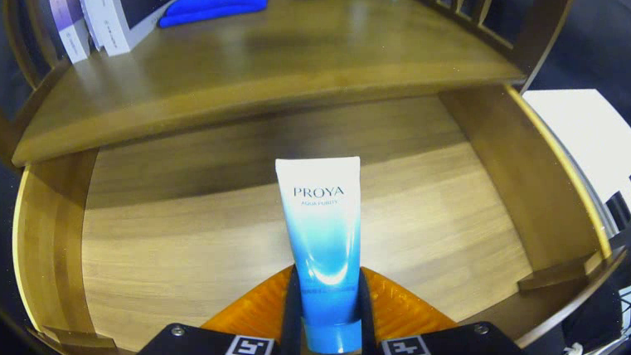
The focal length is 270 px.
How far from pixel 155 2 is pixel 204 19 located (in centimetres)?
8.8

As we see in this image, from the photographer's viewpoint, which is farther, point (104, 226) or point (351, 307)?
point (104, 226)

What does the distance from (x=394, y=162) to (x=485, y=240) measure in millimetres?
146

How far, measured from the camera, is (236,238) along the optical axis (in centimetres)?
24.2

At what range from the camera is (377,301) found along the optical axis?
0.348 ft

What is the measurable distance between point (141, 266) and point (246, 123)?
222 millimetres

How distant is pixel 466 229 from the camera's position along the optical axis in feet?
0.83

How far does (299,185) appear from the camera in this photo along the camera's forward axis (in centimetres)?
12.1

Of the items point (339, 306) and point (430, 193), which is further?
point (430, 193)

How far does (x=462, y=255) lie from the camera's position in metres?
0.24

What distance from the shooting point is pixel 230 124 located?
12.18 inches

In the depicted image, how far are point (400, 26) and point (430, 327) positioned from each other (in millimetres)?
308

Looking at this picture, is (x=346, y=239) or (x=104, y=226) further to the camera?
(x=104, y=226)

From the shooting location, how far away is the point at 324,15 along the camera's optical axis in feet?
0.84

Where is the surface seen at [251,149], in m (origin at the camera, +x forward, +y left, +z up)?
(0.293, 0.071, 0.034)

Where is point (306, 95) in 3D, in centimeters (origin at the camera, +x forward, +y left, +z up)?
(17.2, 0.6, 6.1)

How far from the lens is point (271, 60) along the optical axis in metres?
0.20
